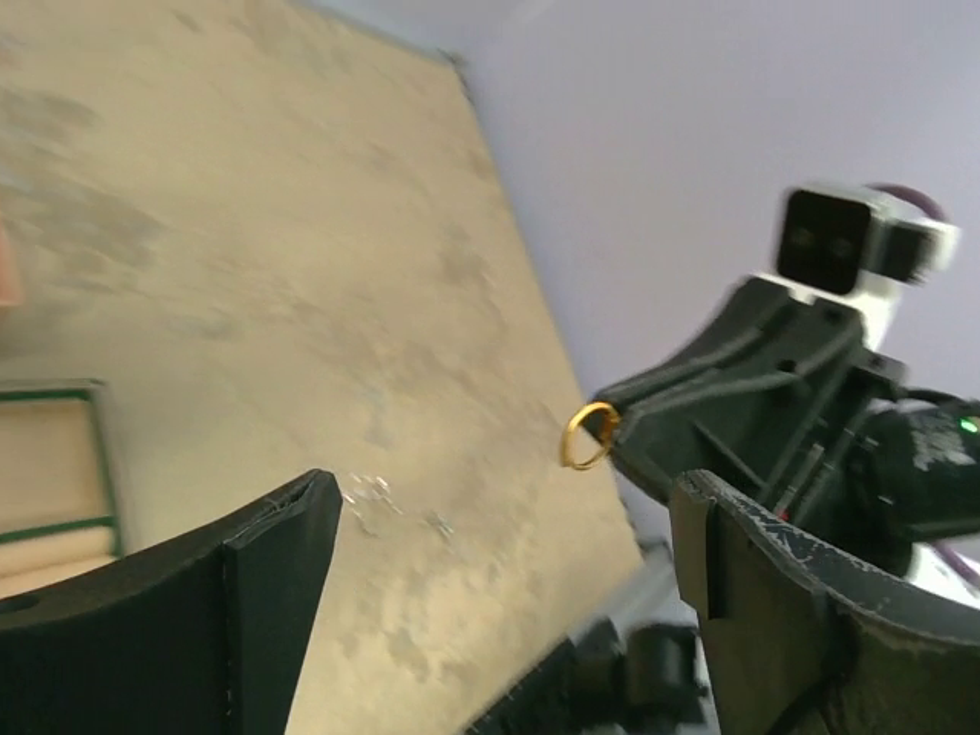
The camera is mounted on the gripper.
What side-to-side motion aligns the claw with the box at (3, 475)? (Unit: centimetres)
Relative to the jaws, the side-to-side position of the box at (3, 475) is 25.3 cm to the left.
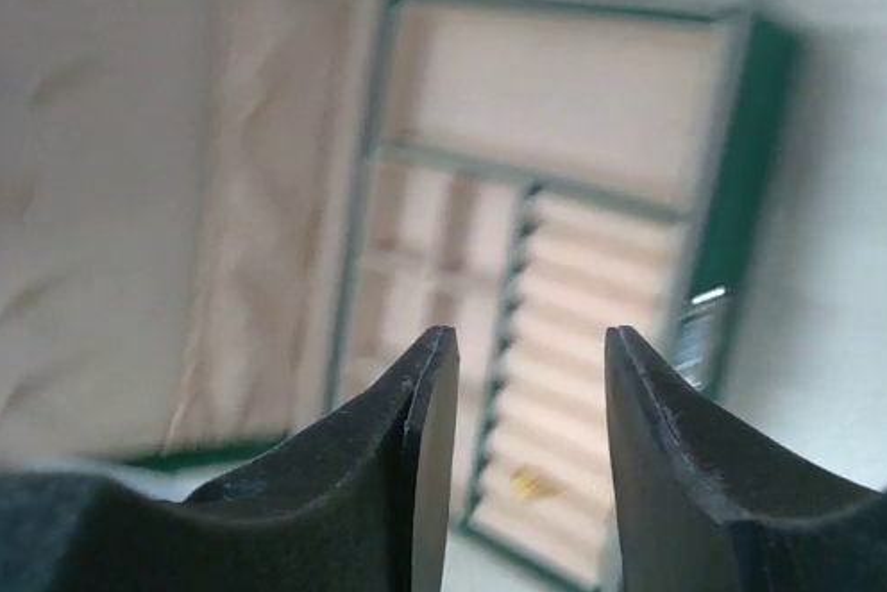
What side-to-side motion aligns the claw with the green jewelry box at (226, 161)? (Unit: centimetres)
Relative to the jaws, the side-to-side position of the green jewelry box at (226, 161) is 13.1 cm to the left.
